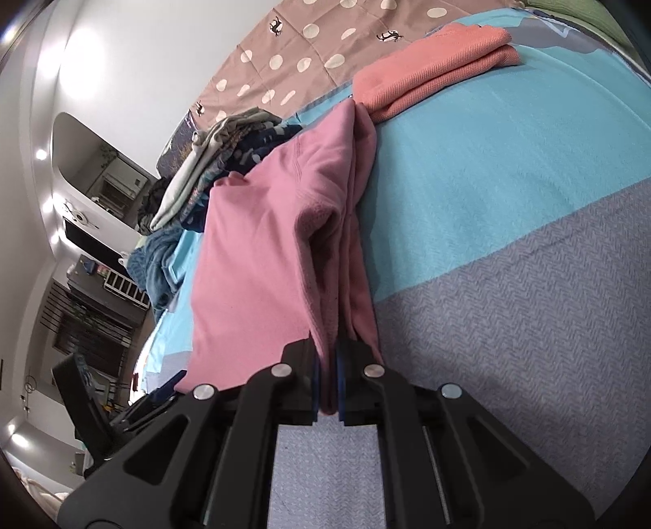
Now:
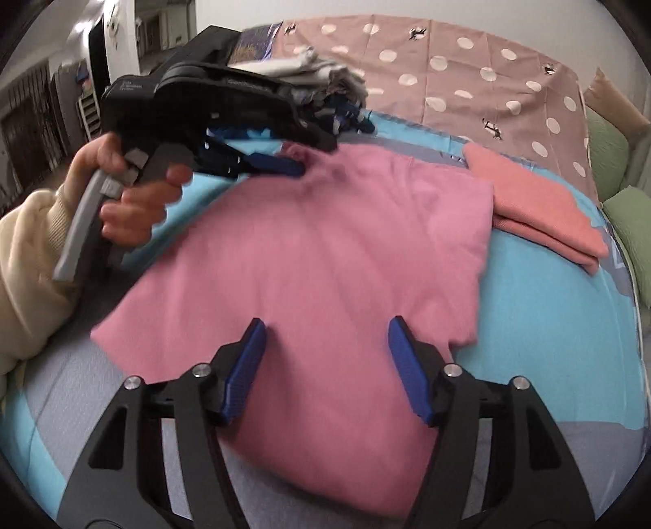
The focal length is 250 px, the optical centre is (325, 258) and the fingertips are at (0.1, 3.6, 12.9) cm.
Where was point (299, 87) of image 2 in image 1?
[209, 164]
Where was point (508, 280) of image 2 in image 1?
[411, 147]
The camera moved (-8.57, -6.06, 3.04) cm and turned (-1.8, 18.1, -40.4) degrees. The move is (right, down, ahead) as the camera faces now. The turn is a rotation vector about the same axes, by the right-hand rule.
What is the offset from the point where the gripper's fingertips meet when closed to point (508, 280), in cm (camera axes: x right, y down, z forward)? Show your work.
In image 1: (411, 147)
Lens distortion: too large to triangulate
Depth: about 14.7 cm
Right of the camera: about 13.4 cm
Down from the camera: about 1.7 cm
Offset = (right, down, depth) - fingertips = (13.4, 1.7, 14.7) - (0.1, 3.6, 12.9) = (13.3, -1.9, 1.8) cm
Between the fingers? no
